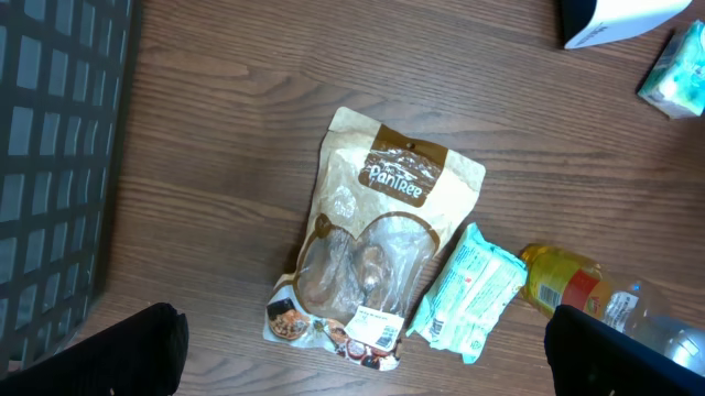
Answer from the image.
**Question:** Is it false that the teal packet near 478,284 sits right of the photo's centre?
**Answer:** No

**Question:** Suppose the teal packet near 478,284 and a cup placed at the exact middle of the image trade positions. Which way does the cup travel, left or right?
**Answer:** Right

